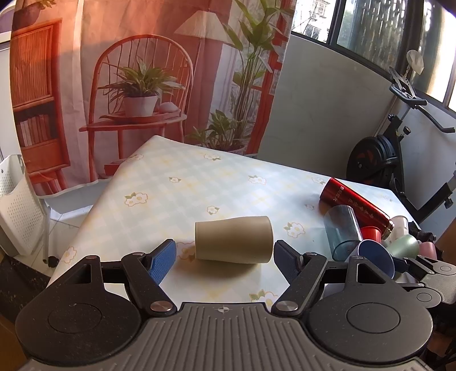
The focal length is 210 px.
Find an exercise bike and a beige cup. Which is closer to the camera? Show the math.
Exercise bike: pixel (376, 159), depth ~ 113.5 cm
Beige cup: pixel (244, 240), depth ~ 27.6 cm
Comparison: 27.6 < 113.5
Closer: beige cup
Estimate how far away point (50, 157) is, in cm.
61.7
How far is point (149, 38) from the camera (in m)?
0.585
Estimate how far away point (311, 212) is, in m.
0.445
